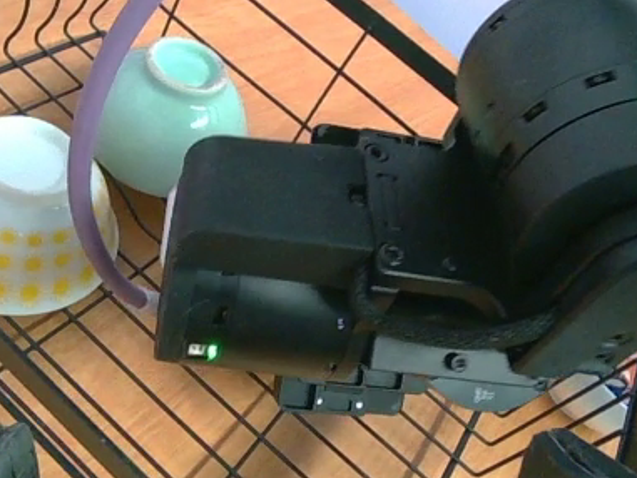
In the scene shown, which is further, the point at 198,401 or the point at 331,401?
the point at 198,401

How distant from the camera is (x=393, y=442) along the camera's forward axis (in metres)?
0.414

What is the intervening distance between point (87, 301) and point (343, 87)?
35.6 cm

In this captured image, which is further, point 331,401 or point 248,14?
point 248,14

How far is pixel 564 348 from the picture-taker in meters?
0.161

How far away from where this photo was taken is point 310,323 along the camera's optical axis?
183mm

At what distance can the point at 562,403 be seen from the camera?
1.552 feet

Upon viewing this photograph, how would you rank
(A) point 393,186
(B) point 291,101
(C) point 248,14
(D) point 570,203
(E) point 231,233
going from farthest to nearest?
(C) point 248,14
(B) point 291,101
(A) point 393,186
(E) point 231,233
(D) point 570,203

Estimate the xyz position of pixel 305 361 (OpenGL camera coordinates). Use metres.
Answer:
(-0.004, -0.035, -0.190)

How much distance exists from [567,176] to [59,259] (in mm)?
263

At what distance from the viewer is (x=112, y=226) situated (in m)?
0.371

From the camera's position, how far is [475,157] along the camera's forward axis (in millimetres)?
171

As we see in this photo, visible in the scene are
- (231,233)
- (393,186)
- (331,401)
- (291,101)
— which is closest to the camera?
(231,233)

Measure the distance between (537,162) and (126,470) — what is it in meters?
0.140

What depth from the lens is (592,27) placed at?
155 millimetres

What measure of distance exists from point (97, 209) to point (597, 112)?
26.7 centimetres

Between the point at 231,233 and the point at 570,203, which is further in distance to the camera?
the point at 231,233

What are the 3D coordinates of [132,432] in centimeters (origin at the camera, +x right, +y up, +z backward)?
(-9.8, -10.2, -33.9)

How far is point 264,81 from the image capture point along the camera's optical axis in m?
0.581

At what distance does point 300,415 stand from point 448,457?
107mm

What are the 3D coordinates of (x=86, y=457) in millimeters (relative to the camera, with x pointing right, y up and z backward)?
(-116, -109, -320)

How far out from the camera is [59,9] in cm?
51.1

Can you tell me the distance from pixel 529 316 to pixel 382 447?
27.2 cm
